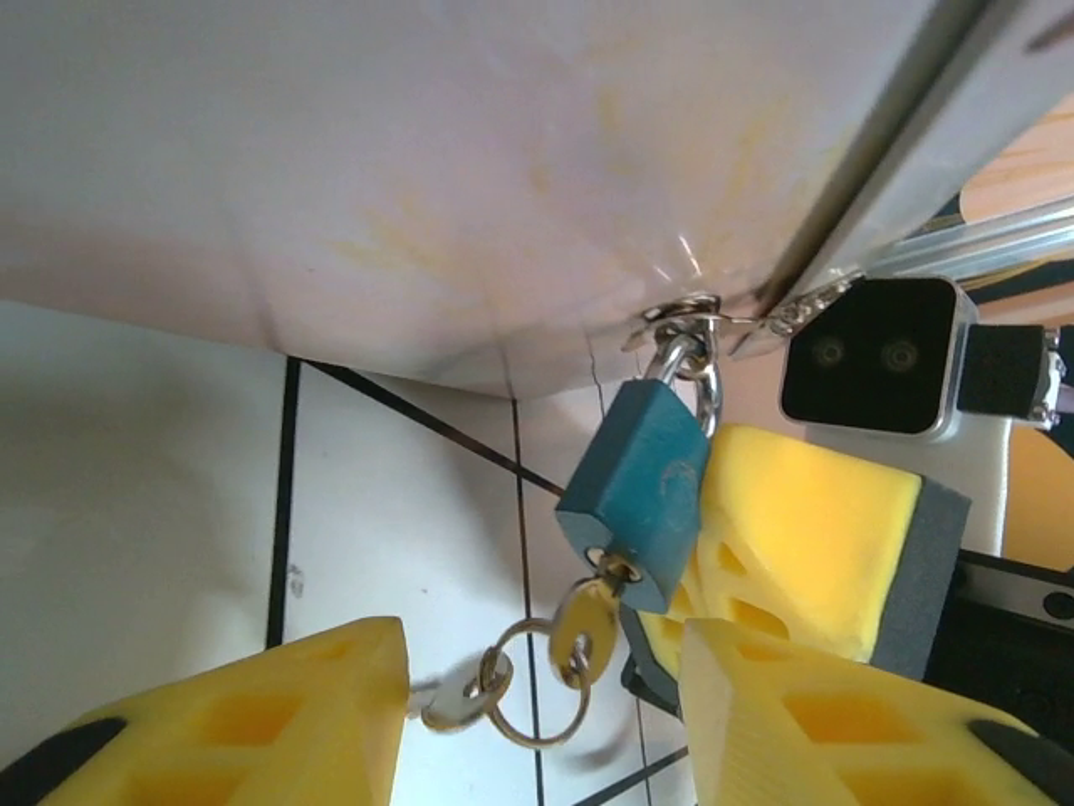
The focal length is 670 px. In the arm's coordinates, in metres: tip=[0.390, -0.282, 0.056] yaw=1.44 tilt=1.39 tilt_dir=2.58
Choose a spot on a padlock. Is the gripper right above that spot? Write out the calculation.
Padlock: at (628, 504)
Where the gripper would land: (543, 648)
Offset right in the picture ≈ -0.012 m (measured parallel to the ground, though from here the point appears right of the landing spot)
Offset up in the picture ≈ 0.014 m
Picture right, in the arm's axes = (cos(yaw), sin(yaw)) = (cos(1.44), sin(1.44)) = (0.130, 0.991)
Picture up, in the arm's axes = (-sin(yaw), cos(yaw)) = (-0.991, 0.130)
Move = offset right * picture right + offset up * picture up = -0.012 * (0.130, 0.991) + 0.014 * (-0.991, 0.130) = (-0.015, -0.010) m
Goal = tip + move = (0.390, -0.282) + (-0.015, -0.010) = (0.375, -0.292) m
Distance to move = sqrt((-0.015)^2 + (-0.010)^2) = 0.018 m
Lined up (within 0.02 m)? 0.018 < 0.02, so yes
